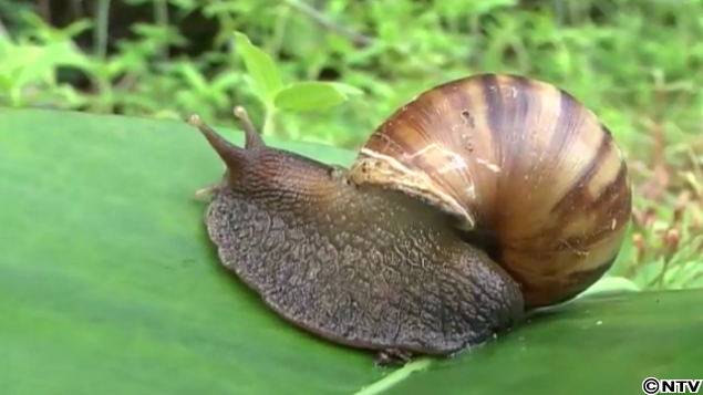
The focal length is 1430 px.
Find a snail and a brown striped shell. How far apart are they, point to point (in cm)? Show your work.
Snail: pixel (428, 217), depth ≈ 24.9 cm
Brown striped shell: pixel (512, 176), depth ≈ 24.2 cm
Gap in the image plane ≈ 1.5 cm
Depth gap = 24.9 − 24.2 = 0.7 cm
Total distance = √(gap in the image plane² + depth gap²) = √(1.5² + 0.7²) = 1.7 cm
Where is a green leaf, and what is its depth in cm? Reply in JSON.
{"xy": [309, 96], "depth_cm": 27.9}
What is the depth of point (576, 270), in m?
0.244
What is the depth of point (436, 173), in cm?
24.1
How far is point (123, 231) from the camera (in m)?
0.229
